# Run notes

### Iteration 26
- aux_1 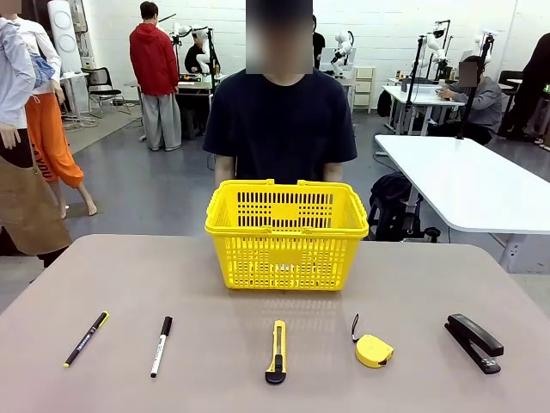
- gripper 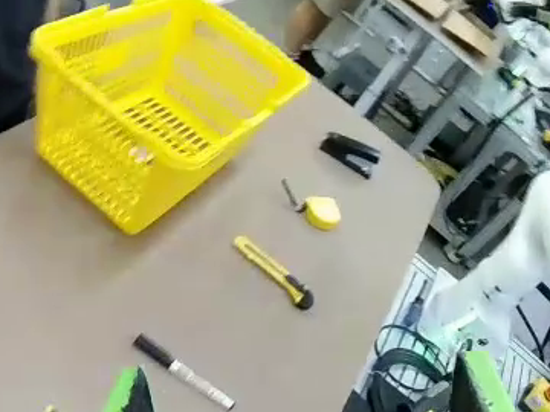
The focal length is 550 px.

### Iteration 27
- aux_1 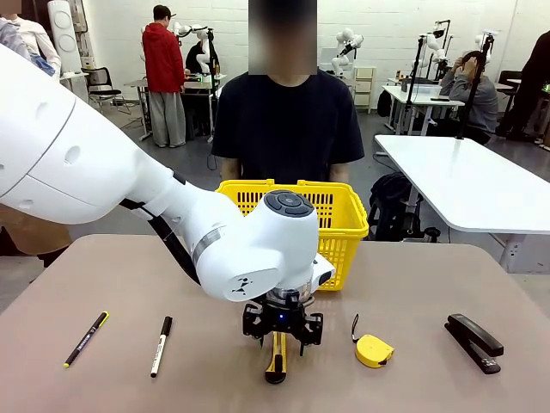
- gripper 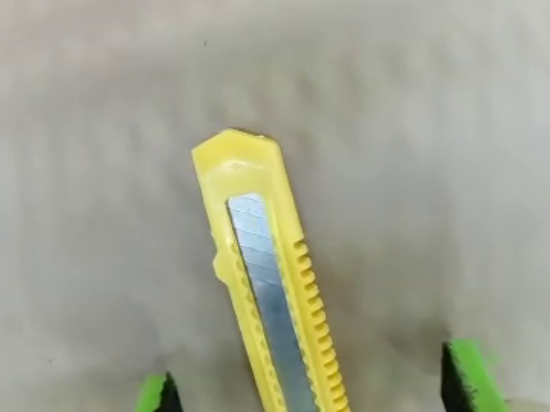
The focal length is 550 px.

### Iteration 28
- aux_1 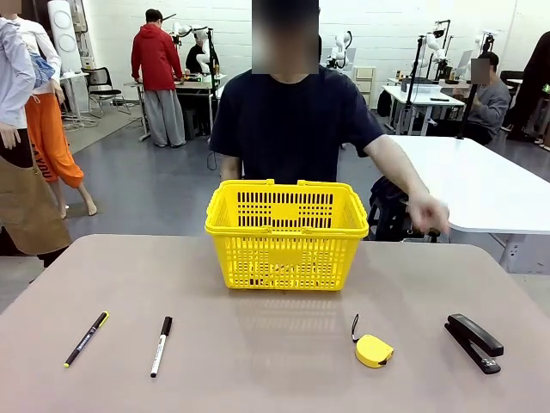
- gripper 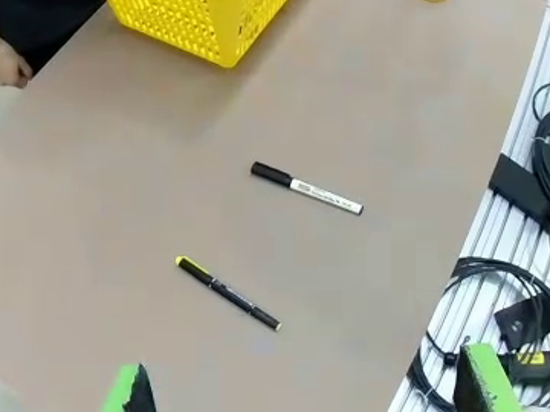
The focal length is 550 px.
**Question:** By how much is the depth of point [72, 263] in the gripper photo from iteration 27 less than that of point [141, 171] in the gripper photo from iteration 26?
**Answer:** 455 millimeters.

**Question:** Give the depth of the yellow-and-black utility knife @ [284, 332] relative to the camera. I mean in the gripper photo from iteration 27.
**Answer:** Approximately 146 millimeters.

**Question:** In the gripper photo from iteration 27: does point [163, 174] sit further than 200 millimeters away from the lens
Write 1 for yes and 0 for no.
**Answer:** 0

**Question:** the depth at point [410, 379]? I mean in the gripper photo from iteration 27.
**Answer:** Approximately 157 millimeters.

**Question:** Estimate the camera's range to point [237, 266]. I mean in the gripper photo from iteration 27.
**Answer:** Approximately 142 millimeters.

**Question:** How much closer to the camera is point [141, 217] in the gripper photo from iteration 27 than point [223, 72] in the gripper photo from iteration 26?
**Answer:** 716 millimeters.

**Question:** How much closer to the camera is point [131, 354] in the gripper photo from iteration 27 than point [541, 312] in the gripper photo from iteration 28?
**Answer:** 546 millimeters.

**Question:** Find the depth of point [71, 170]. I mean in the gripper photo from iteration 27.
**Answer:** Approximately 150 millimeters.

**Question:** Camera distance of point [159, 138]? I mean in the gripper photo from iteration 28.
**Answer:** Approximately 666 millimeters.

